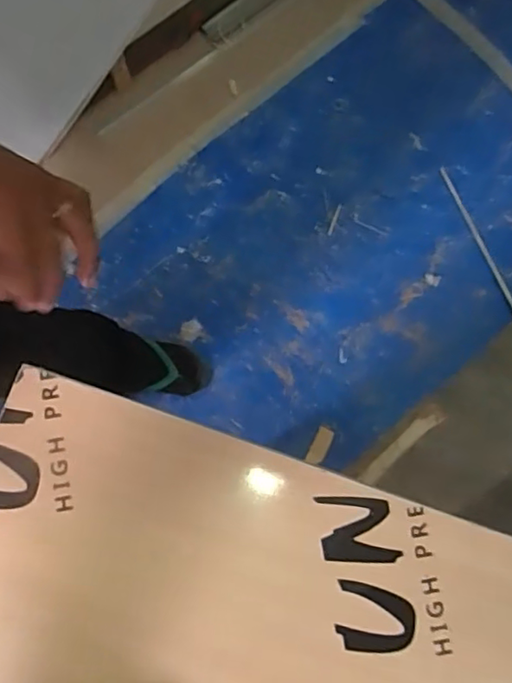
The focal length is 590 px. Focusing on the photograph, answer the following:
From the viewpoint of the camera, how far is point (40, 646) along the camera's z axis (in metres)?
0.436

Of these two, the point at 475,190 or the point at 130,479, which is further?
the point at 475,190

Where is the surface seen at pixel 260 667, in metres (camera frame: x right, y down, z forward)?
(0.004, 0.235, 0.425)

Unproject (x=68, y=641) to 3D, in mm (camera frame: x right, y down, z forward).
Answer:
(-136, 218, 436)

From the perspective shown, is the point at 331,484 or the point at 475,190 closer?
the point at 331,484

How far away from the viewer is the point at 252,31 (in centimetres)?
139.9

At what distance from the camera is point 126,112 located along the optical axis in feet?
4.584

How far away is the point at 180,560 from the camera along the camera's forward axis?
434mm

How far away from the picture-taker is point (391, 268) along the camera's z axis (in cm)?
132.1

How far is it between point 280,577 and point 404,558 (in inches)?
3.64

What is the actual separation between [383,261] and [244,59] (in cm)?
59.2

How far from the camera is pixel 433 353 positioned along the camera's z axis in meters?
1.275

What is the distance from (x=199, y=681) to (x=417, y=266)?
1067 millimetres

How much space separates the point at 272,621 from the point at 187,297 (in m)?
0.951

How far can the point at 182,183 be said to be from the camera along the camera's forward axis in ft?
4.497

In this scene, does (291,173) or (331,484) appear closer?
(331,484)

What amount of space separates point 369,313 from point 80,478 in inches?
37.42

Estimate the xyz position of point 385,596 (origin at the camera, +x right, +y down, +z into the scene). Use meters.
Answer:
(0.095, 0.187, 0.429)

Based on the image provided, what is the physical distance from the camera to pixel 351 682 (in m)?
0.425

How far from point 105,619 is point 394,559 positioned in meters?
0.215

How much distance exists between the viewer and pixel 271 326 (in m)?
1.302
